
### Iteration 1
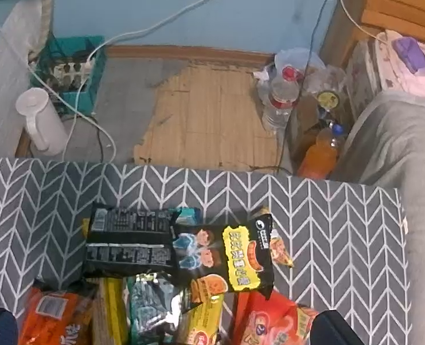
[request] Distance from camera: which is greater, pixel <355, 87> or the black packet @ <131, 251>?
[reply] pixel <355, 87>
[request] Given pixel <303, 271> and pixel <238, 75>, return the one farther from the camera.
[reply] pixel <238, 75>
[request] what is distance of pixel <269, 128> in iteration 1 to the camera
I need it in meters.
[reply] 1.40 m

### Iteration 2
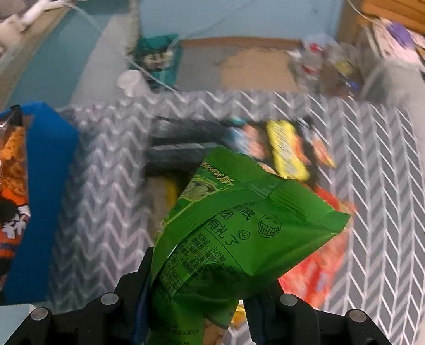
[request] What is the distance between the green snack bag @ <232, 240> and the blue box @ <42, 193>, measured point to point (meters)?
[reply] 0.34 m
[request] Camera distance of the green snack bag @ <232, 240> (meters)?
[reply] 0.07 m

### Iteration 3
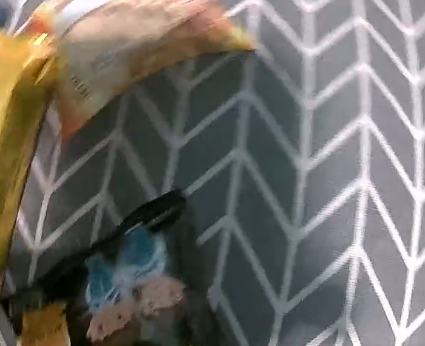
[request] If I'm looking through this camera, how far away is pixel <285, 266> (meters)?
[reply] 0.17 m
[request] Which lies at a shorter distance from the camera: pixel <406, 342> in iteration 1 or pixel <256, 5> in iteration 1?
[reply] pixel <406, 342> in iteration 1

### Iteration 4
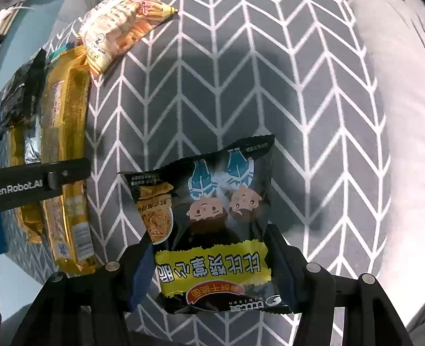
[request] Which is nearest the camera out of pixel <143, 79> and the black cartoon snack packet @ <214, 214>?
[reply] the black cartoon snack packet @ <214, 214>
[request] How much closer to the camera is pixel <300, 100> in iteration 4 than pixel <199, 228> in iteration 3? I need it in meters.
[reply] 0.05 m
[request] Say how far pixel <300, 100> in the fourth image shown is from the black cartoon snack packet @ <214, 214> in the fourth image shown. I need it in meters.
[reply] 0.10 m

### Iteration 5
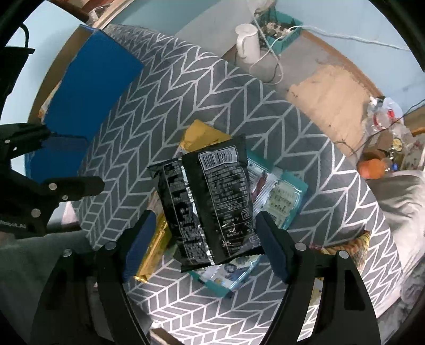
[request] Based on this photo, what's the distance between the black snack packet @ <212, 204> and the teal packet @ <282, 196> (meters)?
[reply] 0.07 m

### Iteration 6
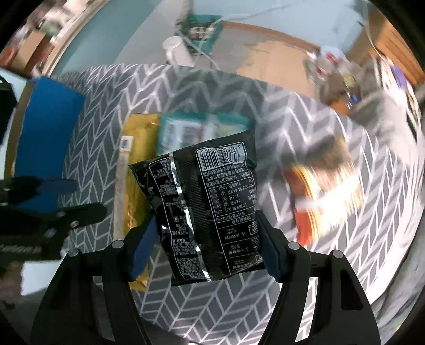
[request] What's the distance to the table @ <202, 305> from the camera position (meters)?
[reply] 0.16 m
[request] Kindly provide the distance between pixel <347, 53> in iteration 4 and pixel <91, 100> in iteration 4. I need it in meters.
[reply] 0.23 m
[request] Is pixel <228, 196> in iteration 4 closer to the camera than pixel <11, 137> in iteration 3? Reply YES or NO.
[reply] YES
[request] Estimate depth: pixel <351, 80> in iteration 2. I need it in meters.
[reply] 0.90 m
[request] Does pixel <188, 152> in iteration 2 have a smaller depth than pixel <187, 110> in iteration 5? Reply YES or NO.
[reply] NO
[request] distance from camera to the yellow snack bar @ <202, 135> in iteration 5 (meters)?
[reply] 0.16 m
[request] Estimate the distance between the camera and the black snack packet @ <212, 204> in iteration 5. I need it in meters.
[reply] 0.12 m
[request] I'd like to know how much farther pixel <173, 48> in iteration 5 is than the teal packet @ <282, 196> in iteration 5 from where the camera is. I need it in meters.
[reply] 0.05 m
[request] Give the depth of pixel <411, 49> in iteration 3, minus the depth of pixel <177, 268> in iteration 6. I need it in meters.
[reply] 0.09 m
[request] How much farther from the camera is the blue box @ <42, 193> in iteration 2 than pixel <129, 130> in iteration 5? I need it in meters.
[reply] 0.08 m
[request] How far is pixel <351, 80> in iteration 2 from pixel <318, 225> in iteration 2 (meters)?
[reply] 1.12 m
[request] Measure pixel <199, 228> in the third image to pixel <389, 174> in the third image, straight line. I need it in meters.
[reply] 0.10 m
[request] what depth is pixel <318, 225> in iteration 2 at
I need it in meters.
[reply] 0.07 m
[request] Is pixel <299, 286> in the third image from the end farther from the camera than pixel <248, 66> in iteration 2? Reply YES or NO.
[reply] NO
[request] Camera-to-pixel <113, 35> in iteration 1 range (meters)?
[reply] 1.44 m
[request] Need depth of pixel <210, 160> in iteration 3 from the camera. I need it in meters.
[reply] 0.18 m
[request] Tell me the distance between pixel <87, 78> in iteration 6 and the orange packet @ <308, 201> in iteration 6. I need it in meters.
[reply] 0.40 m
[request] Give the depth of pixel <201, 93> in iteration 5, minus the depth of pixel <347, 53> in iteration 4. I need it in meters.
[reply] 0.07 m
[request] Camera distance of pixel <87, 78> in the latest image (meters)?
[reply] 0.22 m
